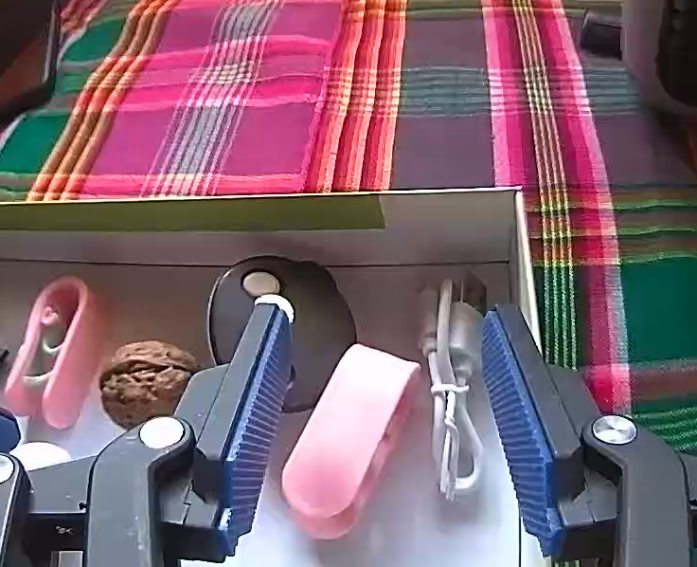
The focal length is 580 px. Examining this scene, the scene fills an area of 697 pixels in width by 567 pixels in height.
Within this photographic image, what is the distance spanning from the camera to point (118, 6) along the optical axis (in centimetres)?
30.1

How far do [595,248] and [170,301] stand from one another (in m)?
0.137

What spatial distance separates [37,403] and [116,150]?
12.0cm

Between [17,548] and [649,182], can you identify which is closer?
[17,548]

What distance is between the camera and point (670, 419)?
0.140 metres

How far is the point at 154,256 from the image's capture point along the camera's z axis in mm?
189

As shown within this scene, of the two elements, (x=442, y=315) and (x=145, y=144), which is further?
(x=145, y=144)

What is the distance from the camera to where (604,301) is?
0.163m

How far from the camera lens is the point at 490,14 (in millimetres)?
241

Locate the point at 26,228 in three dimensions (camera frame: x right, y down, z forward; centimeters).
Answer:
(-11.7, -1.5, 18.8)

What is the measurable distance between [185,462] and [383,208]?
9.3cm

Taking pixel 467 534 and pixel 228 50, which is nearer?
pixel 467 534

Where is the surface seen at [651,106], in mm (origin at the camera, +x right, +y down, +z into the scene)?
(117, -65, 196)

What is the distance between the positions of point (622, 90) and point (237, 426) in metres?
0.195

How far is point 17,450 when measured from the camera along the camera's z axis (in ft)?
0.514

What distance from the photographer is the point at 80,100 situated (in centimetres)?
25.6

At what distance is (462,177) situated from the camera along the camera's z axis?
0.641ft
